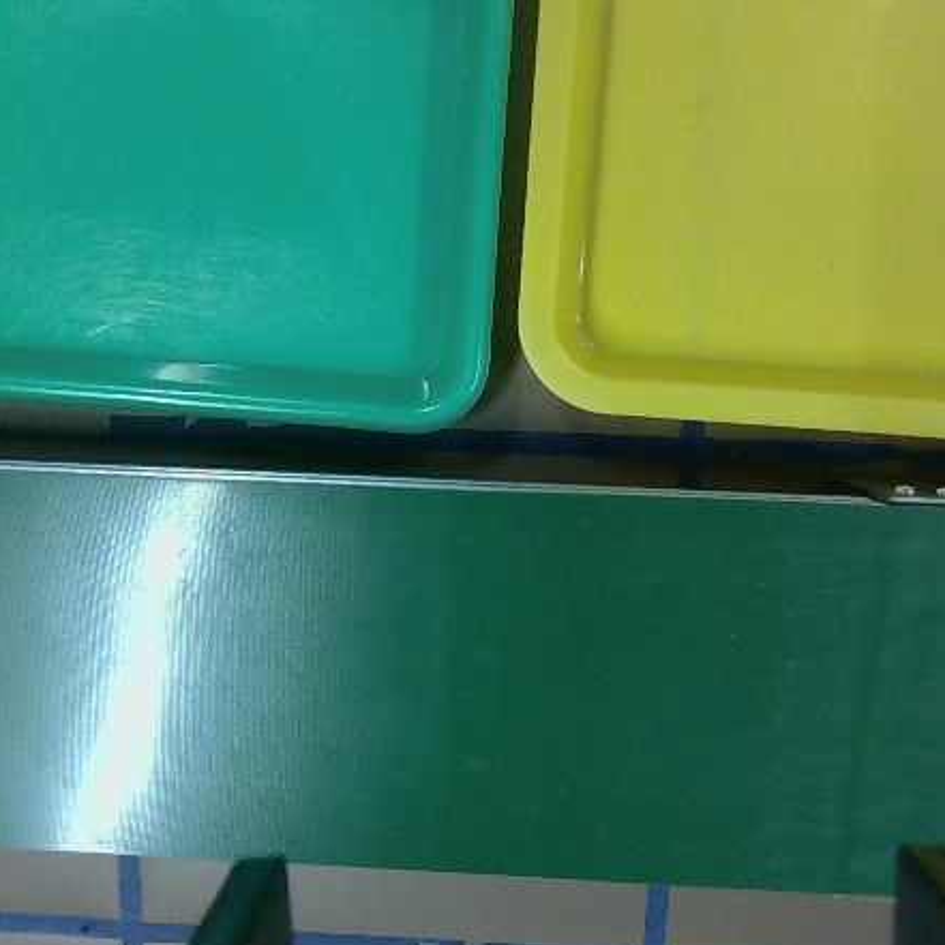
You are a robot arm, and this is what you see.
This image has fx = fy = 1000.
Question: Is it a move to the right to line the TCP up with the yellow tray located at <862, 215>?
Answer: yes

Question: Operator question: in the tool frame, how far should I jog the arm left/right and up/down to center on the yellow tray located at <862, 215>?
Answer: 12.7 centimeters right and 15.0 centimeters up.

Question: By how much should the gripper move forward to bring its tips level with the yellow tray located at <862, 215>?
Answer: Approximately 25.7 centimeters.

